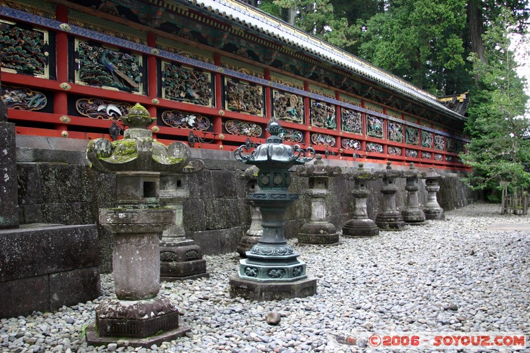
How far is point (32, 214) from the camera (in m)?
5.688
